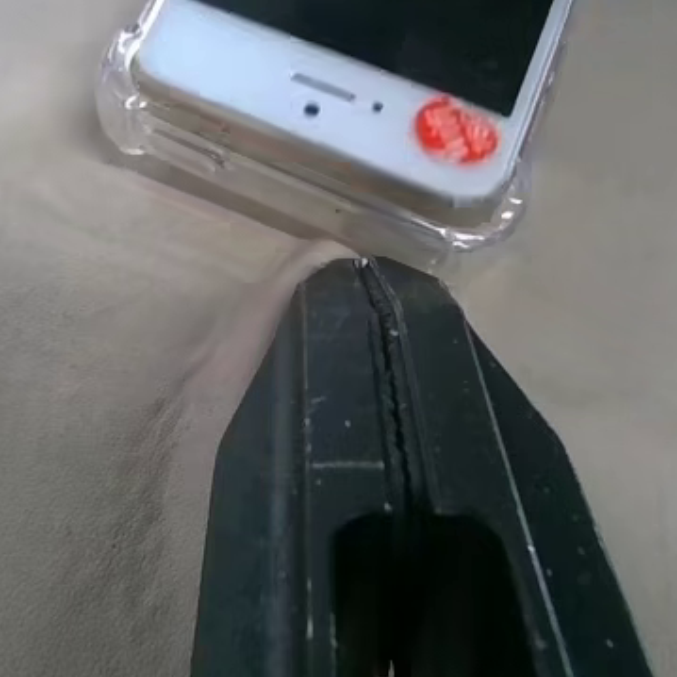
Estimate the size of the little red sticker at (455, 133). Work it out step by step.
Physical size ≈ 1.2 cm
Opposite edges: (417, 113), (492, 154)
Apparent size = sqrt((492 - 417)^2 + (154 - 113)^2) = 85 px
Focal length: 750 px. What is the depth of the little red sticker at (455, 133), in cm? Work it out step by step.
Distance = focal length * physical size / apparent size = 750 * 1.2 / 85 = 10.6 cm
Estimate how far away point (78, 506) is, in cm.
8.7
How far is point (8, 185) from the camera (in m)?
0.110
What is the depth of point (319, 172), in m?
0.104
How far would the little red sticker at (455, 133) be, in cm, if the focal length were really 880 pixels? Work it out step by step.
Distance = focal length * physical size / apparent size = 880 * 1.2 / 85 = 12.4 cm
